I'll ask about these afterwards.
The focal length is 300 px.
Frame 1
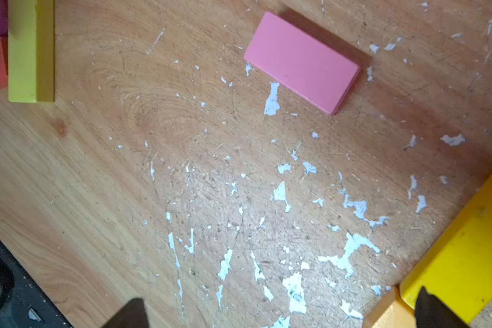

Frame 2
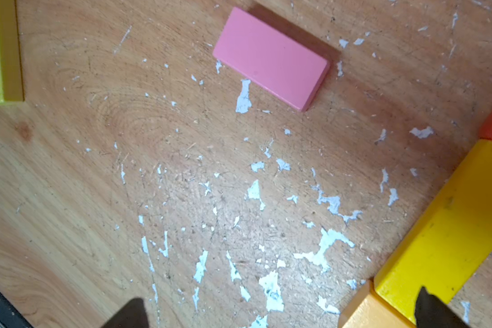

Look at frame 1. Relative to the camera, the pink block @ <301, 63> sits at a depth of 165 millimeters.
